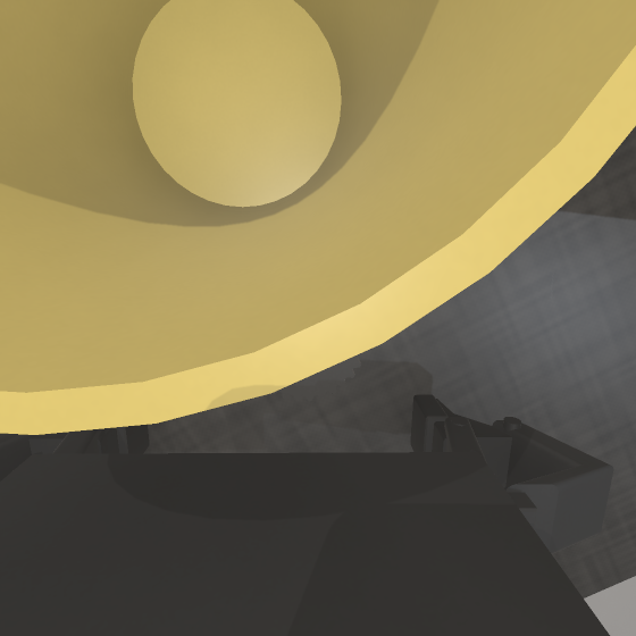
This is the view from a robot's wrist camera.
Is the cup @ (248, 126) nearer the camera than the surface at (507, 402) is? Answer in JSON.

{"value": true}

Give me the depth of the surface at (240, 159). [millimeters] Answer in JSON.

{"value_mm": 115}

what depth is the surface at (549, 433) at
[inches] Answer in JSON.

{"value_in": 5.7}

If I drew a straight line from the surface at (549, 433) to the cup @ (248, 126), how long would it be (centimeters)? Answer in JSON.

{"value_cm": 14.5}

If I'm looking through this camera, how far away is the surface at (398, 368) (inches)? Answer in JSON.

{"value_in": 5.4}

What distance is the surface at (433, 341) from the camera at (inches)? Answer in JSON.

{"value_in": 5.3}

